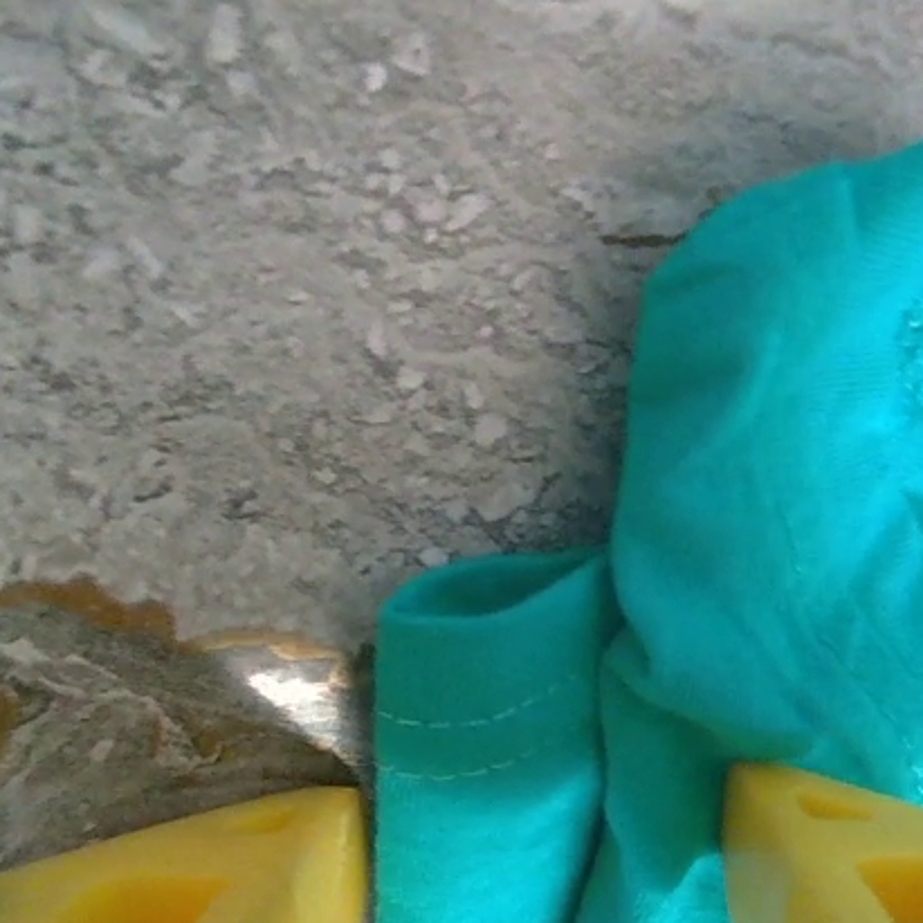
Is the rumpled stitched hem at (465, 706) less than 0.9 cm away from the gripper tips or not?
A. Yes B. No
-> B. No
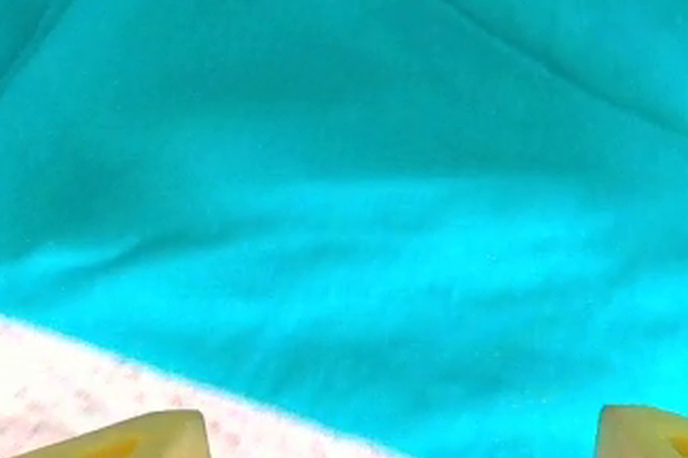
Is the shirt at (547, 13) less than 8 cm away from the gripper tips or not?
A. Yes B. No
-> A. Yes
